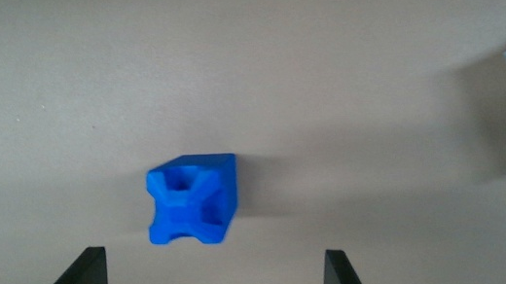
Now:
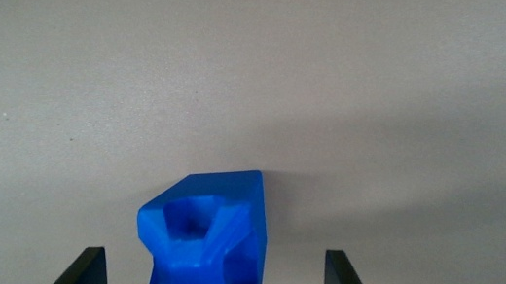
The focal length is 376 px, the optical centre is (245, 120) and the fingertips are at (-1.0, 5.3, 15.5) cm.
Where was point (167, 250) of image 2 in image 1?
[165, 196]
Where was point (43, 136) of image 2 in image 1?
[72, 124]
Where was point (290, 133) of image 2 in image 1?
[257, 127]
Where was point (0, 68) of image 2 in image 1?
[39, 71]
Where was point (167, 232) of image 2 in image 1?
[165, 186]
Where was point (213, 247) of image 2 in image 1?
[194, 196]
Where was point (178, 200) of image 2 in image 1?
[172, 168]
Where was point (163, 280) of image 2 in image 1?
[162, 216]
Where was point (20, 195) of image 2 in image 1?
[54, 168]
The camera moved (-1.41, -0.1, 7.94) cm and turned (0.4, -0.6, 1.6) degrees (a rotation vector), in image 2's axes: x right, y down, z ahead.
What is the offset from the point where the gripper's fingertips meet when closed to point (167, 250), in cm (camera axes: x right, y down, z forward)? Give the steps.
In image 1: (165, 196)
Lens distortion: small
Corrected for the turn = (165, 196) rotated by (-0.4, 0.6, -1.6) degrees = (171, 201)
Parallax in y = 201 - 250 = -49 px
Pixels from centre = 201 - 120 = 81 px
Depth = (focal length × move down - pixels from centre × move ahead) / parallax = (376 × (-0.1) - 81 × 7.94) / (-49) = (-37.6 - 643.14) / (-49) = -680.74 / (-49) = 13.9 cm
Right of the camera = (x - centre x) × depth / focal length = (167 - 245) × 13.9 / 376 = -2.9 cm
Down from the camera = (y - centre y) × depth / focal length = (250 - 120) × 13.9 / 376 = 4.8 cm
Offset = (right, down, depth) - fingertips = (-2.9, 4.8, 13.9) - (-1.0, 5.3, 15.5) = (-1.9, -0.5, -1.6) cm
Is that point where the fingertips would close? yes
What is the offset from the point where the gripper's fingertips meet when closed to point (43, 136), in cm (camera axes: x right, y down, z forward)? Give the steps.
In image 1: (72, 124)
Lens distortion: small
Corrected for the turn = (72, 124) rotated by (-0.4, 0.6, -1.6) degrees = (77, 131)
Parallax in x = 77 - 43 = 34 px
Pixels from centre = 77 - 245 = -168 px
Depth = (focal length × move right - pixels from centre × move ahead) / parallax = (376 × (-1.41) - (-168) × 7.94) / 34 = (-530.16 - (-1333.92)) / 34 = 803.76 / 34 = 23.6 cm
Right of the camera ≈ -12.9 cm
Down from the camera ≈ 1.0 cm
Offset = (right, down, depth) - fingertips = (-12.9, 1.0, 23.6) - (-1.0, 5.3, 15.5) = (-11.9, -4.3, 8.1) cm
Is that point where the fingertips would close? no
